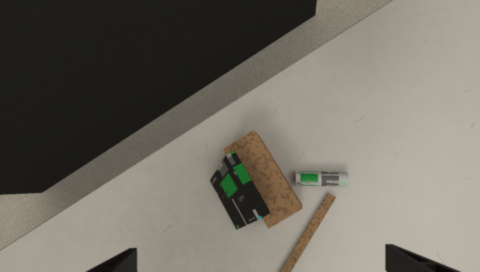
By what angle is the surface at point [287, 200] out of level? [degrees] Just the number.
0
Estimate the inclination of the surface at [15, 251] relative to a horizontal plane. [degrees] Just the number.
0
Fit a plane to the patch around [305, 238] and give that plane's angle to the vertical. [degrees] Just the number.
89
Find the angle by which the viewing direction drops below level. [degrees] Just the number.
76
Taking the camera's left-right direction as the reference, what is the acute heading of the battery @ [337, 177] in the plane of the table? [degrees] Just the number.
1
